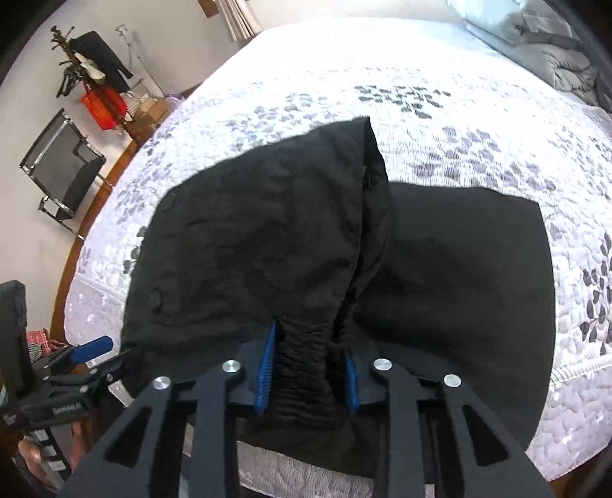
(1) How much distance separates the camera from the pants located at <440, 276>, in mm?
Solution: The pants located at <440, 276> sits about 113 mm away.
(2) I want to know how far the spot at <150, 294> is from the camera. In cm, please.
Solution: The spot at <150, 294> sits about 14.6 cm away.
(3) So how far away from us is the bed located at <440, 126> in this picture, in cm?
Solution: Roughly 23.2 cm.
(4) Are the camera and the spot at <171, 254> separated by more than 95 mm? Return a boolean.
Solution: True
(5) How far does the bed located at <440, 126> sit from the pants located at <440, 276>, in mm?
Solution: The distance is about 239 mm.
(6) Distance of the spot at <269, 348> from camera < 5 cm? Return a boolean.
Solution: False
